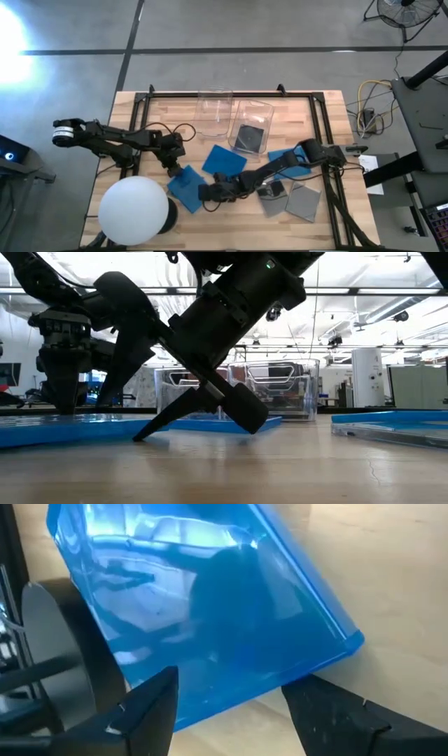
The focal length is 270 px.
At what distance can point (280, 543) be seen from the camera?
8.5cm

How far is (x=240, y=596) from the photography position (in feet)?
0.32

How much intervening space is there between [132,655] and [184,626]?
4.8cm

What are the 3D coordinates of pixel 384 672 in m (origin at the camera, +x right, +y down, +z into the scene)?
(0.044, 0.012, 0.076)

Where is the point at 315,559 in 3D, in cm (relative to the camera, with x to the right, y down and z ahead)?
(2.8, -2.1, 8.4)

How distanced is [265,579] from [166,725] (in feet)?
0.19

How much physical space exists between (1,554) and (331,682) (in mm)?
337

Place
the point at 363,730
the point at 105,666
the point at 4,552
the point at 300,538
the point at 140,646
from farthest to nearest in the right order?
the point at 4,552
the point at 105,666
the point at 140,646
the point at 300,538
the point at 363,730

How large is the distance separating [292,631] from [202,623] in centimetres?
4.0

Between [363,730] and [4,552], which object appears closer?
[363,730]

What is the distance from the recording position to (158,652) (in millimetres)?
135

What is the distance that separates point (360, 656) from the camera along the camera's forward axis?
0.08 meters

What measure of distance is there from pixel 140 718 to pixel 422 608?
7.4 centimetres

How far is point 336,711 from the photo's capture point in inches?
2.80

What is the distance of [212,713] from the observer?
0.12 metres

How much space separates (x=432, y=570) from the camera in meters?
0.07

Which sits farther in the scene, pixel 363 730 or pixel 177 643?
pixel 177 643

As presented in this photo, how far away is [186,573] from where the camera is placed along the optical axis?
0.368 ft

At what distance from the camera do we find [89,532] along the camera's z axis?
0.470 ft

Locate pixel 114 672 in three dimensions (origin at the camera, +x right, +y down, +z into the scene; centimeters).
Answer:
(-8.1, 3.1, 19.5)

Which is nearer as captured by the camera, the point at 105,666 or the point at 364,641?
the point at 364,641

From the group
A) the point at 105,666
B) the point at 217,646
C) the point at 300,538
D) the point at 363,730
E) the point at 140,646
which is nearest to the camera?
the point at 363,730
